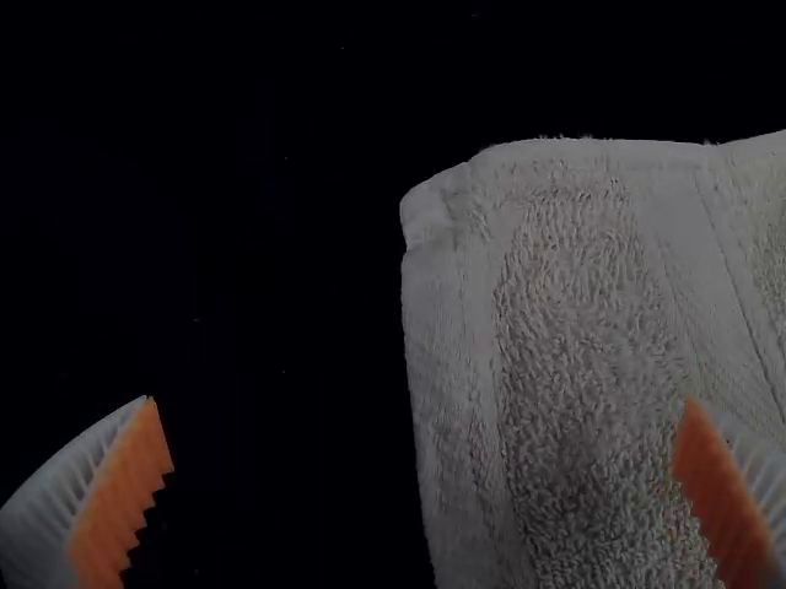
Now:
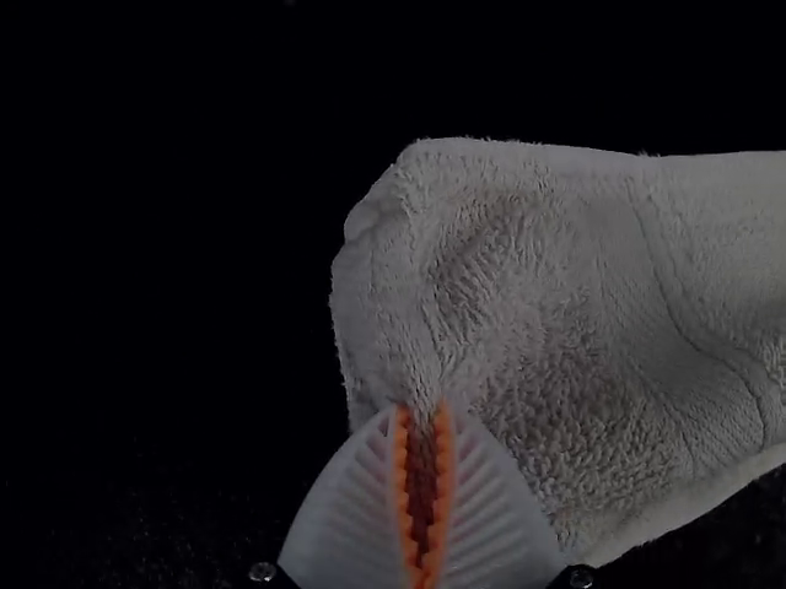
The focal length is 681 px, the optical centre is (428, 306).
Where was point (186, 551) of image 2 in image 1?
out of view
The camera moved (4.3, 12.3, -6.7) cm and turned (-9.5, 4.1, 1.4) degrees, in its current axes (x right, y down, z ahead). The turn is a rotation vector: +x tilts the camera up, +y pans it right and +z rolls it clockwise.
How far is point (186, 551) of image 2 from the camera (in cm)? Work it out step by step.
Same point in image 1: out of view, so can't triangulate
Estimated depth ~ 15.3 cm
